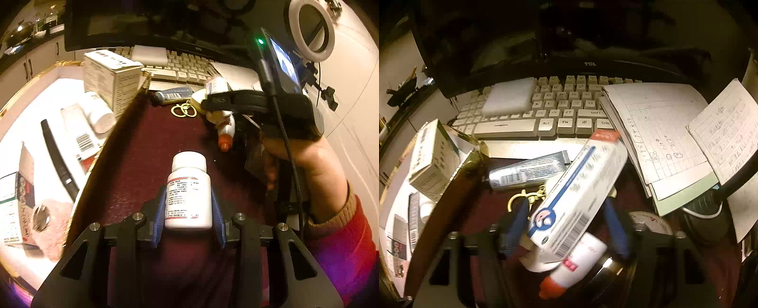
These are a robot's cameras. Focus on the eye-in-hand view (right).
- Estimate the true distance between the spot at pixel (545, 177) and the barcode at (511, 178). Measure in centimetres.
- About 3.6 cm apart.
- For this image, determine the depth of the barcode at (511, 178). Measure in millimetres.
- 145 mm, roughly.
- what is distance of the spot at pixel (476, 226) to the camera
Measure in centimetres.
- 12.6 cm or so.
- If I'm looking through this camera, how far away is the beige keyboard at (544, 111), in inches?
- Estimated at 7.3 in.
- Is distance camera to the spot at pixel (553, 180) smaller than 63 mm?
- No
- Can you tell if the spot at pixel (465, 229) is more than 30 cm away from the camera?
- No
